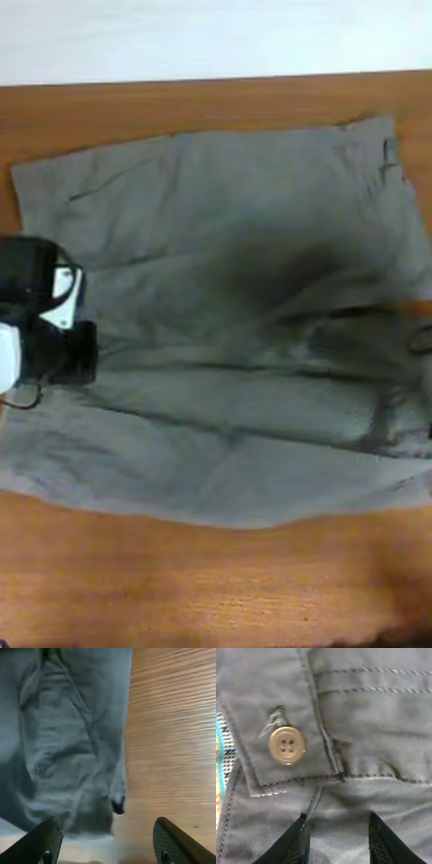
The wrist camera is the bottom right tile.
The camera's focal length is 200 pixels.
The beige round button at column 287, row 745 less wide than 0.03 metres? Yes or no?
=> yes
What is the distance between the camera and the beige round button at column 287, row 745?
=> It's about 0.092 metres away.
